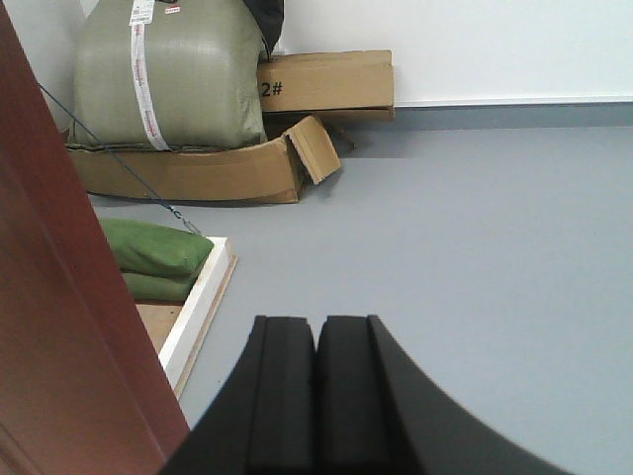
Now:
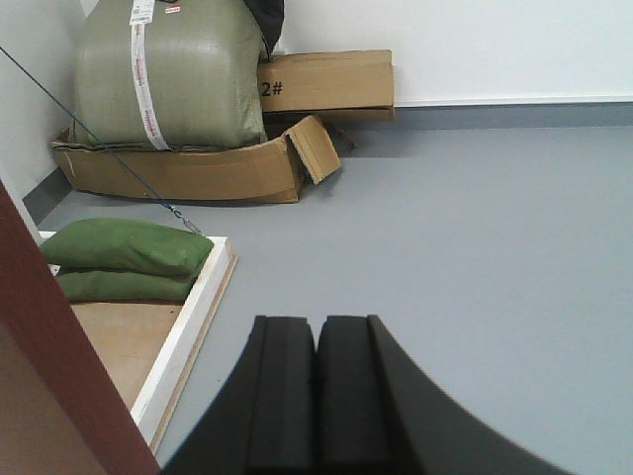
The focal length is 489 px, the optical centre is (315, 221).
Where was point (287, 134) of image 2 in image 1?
[287, 134]
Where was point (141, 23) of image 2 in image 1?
[141, 23]
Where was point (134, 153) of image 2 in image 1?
[133, 154]
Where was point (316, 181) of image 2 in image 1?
[316, 181]
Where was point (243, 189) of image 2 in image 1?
[243, 189]
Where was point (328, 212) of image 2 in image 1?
[328, 212]
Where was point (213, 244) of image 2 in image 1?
[213, 245]
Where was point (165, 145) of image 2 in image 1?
[165, 146]
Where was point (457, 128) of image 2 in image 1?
[457, 128]
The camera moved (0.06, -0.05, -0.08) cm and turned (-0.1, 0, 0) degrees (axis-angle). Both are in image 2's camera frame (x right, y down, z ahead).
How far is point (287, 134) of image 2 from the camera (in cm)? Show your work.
Match in image 1: (287, 134)
Lens distortion: small
With the camera's turn undone = (287, 134) rotated by (0.1, 0, 0) degrees = (287, 133)
Parallax in y = 133 − 134 = -1 px, too small to triangulate
Estimated depth ≈ 164.4 cm
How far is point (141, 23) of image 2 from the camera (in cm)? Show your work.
Match in image 1: (141, 23)
Lens distortion: small
With the camera's turn undone = (141, 23) rotated by (0.1, 0, 0) degrees = (141, 22)
Parallax in y = 22 − 23 = -1 px, too small to triangulate
Estimated depth ≈ 157.0 cm
